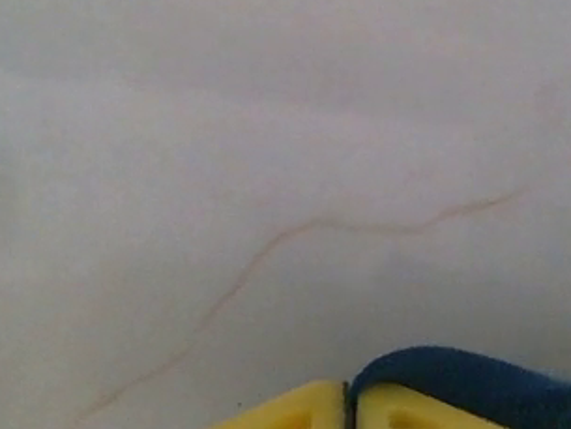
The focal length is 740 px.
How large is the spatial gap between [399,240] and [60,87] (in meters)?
0.085

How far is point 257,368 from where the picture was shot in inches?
6.45

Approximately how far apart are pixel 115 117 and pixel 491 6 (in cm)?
10.3

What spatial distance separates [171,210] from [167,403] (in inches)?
1.54

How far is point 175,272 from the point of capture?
15.6cm

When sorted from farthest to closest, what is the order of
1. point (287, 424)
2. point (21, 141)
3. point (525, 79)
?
1. point (525, 79)
2. point (21, 141)
3. point (287, 424)

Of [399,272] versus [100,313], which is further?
[399,272]

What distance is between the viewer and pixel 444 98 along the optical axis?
0.183 meters

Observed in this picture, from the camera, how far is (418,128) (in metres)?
0.180

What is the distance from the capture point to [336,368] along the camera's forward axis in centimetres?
17.2

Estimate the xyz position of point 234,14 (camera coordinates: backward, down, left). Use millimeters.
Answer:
(-160, -44, 11)

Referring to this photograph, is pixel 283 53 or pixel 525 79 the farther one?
pixel 525 79

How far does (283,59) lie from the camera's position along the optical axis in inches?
6.49

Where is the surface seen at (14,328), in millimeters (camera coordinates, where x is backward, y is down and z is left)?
(-143, 21, 50)

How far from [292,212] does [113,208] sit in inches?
1.56

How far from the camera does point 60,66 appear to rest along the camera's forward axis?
14.5cm

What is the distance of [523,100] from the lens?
7.64 inches

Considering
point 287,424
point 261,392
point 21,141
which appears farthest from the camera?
point 261,392

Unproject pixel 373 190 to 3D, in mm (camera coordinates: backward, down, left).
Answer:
(-175, -6, -21)

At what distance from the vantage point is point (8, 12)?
0.462 ft

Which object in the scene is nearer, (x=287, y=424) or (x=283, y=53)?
(x=287, y=424)

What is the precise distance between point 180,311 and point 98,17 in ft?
0.204

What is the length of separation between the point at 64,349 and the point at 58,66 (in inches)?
2.15
